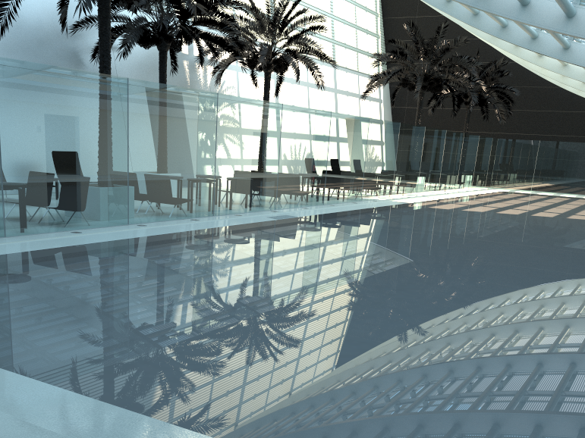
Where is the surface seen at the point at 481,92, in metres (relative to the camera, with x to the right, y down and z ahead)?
(9.42, -6.12, 35.61)

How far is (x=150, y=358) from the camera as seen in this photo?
5130 mm

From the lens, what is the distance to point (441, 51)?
96.2 feet

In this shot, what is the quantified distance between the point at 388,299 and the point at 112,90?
273 inches

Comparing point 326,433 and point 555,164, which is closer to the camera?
point 326,433

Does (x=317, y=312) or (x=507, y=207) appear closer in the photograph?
(x=317, y=312)

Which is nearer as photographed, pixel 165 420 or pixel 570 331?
pixel 165 420

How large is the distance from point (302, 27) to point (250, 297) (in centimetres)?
2753

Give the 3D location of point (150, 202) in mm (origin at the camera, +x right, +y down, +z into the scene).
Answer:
(-2832, -319, 13403)

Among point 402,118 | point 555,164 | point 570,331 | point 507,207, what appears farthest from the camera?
point 402,118

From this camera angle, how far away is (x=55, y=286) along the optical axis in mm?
7462

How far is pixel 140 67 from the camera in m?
22.8

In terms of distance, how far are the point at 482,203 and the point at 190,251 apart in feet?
59.3

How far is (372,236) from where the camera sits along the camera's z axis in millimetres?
14006

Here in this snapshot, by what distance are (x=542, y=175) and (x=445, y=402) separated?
3523cm

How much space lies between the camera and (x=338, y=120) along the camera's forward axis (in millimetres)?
20562

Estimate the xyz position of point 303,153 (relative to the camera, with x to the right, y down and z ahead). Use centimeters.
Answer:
(28, -174, 1882)

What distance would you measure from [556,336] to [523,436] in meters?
2.90

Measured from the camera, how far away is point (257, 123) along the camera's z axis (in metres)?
16.6

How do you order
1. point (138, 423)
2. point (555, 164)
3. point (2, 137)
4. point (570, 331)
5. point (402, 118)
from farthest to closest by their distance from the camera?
point (402, 118)
point (555, 164)
point (2, 137)
point (570, 331)
point (138, 423)

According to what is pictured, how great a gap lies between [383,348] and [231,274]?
11.2ft

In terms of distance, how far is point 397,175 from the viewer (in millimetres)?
25551

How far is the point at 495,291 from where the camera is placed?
351 inches
